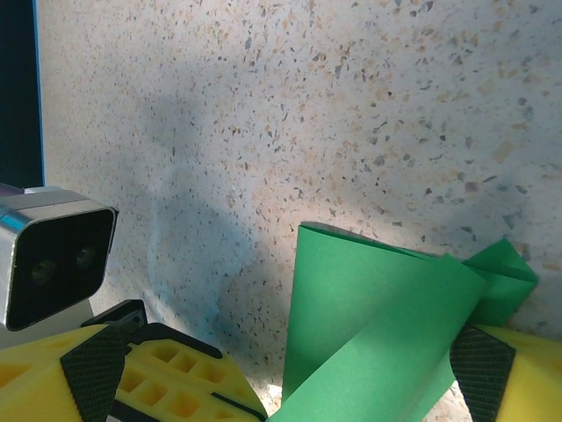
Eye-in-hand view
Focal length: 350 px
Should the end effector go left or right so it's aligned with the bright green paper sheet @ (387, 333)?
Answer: Right
